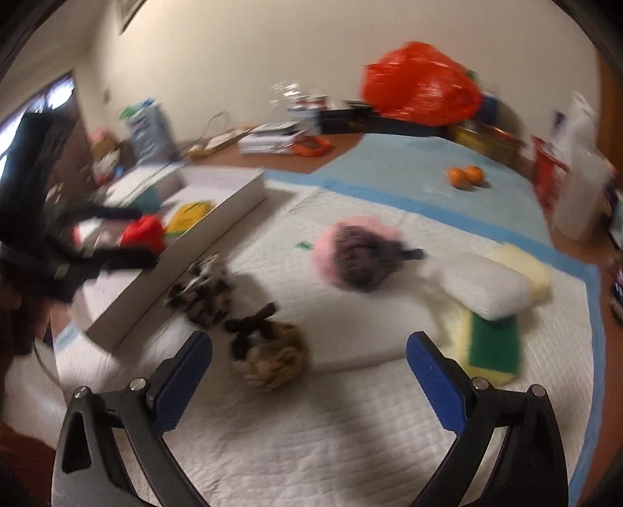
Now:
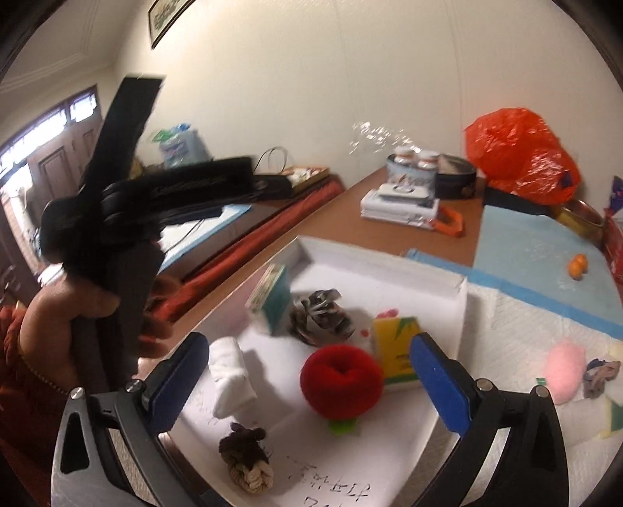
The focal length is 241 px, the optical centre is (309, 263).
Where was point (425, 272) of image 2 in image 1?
[240, 174]
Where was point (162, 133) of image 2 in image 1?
[128, 110]
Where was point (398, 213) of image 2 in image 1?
[265, 144]
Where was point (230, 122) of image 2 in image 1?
[185, 94]
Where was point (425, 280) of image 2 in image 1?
[242, 181]
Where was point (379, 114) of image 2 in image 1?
[298, 74]
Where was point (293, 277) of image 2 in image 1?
[166, 198]
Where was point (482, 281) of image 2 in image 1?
[309, 182]
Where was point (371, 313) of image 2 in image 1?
hidden
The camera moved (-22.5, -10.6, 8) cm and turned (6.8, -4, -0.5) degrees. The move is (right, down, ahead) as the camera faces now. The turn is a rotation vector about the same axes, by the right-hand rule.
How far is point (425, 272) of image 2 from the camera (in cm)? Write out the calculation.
In image 1: (240, 174)
Lens distortion: too large to triangulate
Depth: about 27.8 cm
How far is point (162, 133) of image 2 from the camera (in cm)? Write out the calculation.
In image 1: (128, 110)
Lens distortion: too large to triangulate
Depth: about 118.4 cm
